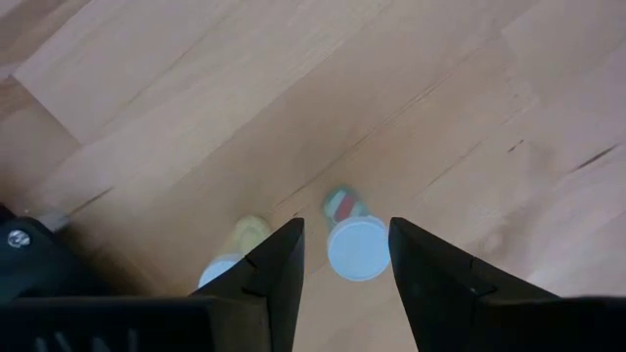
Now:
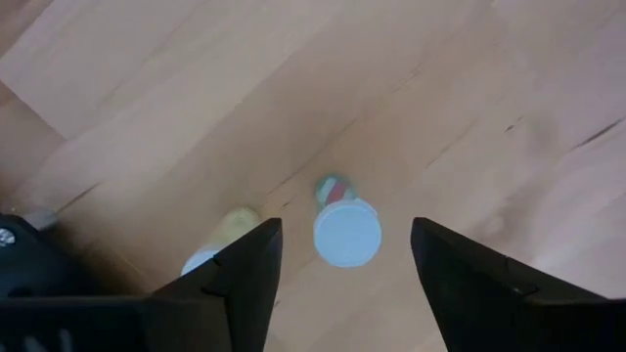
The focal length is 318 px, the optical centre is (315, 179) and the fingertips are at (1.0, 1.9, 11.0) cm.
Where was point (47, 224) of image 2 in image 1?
[60, 226]
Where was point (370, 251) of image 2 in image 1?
[379, 267]
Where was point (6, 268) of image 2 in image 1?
[19, 269]
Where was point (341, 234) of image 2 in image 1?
[355, 249]
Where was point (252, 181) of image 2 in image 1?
[264, 191]
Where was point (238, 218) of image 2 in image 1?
[249, 227]
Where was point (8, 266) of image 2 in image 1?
[21, 267]
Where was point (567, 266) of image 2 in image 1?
[564, 282]
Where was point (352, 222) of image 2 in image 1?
[362, 238]
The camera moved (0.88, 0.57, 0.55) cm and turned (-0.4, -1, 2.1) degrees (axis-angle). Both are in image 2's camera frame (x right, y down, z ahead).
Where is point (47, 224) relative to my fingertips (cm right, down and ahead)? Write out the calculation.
Same point in image 1: (60, 226)
Lens distortion: small
Without the rotation = (60, 226) rotated by (0.4, 1, -2.1) degrees = (71, 232)
Shift in x = 71 − 47 = 24 px
Pixels from centre = 71 − 315 = -244 px
Depth = (focal length × move right − pixels from centre × move ahead) / shift = (318 × 0.88 − (-244) × 0.55) / 24 = (279.84 − (-134.2)) / 24 = 414.04 / 24 = 17.3 cm
Right of the camera ≈ -14.9 cm
Down from the camera ≈ 2.5 cm
From the fingertips = (right, down, depth) − fingertips = (-14.9, 2.5, 17.3) − (1.0, 1.9, 11.0) = (-15.9, 0.6, 6.3) cm
If I closed now, would that point be between the fingertips? no
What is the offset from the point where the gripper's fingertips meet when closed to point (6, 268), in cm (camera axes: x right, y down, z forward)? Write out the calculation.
Same point in image 1: (19, 269)
Lens distortion: small
Without the rotation = (19, 269) rotated by (0.4, 1, -2.1) degrees = (33, 276)
Shift in x = 33 − 6 = 27 px
Pixels from centre = 33 − 315 = -282 px
Depth = (focal length × move right − pixels from centre × move ahead) / shift = (318 × 0.88 − (-282) × 0.55) / 27 = (279.84 − (-155.1)) / 27 = 434.94 / 27 = 16.1 cm
Right of the camera ≈ -15.9 cm
Down from the camera ≈ 4.6 cm
From the fingertips = (right, down, depth) − fingertips = (-15.9, 4.6, 16.1) − (1.0, 1.9, 11.0) = (-16.9, 2.7, 5.1) cm
If I closed now, would that point be between the fingertips? no
